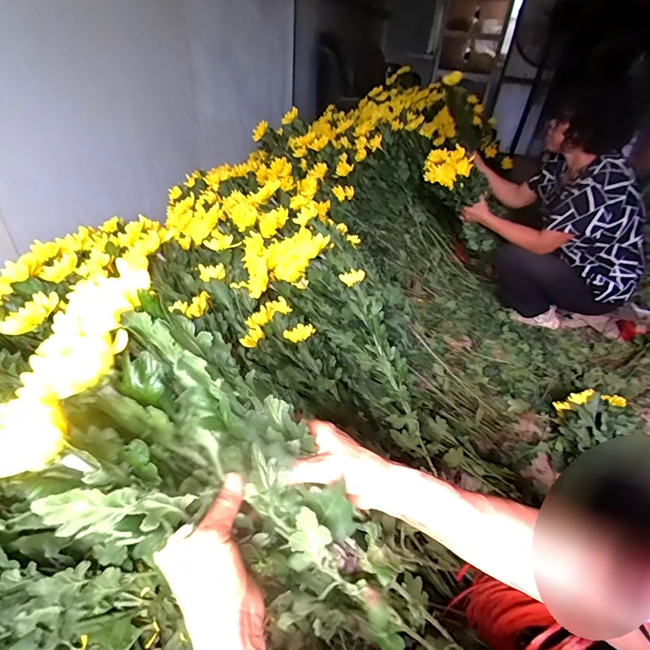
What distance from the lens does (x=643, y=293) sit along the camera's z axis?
1.854 metres

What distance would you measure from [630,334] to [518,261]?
2.189 ft

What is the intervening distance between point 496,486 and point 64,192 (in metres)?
1.450

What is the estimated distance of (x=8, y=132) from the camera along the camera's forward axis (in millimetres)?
1006

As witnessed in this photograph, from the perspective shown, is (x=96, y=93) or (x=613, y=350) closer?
(x=96, y=93)

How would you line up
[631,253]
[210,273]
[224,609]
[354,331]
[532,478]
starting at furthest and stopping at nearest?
1. [631,253]
2. [532,478]
3. [354,331]
4. [210,273]
5. [224,609]

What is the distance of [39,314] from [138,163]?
3.713 ft

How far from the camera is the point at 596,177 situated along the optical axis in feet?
3.878

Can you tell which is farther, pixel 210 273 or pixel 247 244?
pixel 247 244

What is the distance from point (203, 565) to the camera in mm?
281

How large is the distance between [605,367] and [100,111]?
1954mm

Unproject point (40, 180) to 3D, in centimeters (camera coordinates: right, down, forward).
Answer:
(-80.2, -40.9, 110.3)

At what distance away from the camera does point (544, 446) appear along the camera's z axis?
108.0cm

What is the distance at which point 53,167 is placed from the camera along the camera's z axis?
113.7 cm

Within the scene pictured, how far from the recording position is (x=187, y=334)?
12.46 inches

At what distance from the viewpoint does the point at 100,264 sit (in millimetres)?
747

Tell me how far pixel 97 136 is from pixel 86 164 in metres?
0.106

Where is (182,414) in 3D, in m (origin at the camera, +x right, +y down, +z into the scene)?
(-0.116, 0.073, 0.318)

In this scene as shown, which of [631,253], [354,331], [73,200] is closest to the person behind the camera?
[354,331]

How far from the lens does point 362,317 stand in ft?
2.795

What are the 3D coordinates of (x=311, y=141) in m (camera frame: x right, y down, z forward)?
(-0.048, -0.660, 1.408)

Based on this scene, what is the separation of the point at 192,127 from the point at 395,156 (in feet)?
2.848

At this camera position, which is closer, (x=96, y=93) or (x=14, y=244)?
(x=14, y=244)
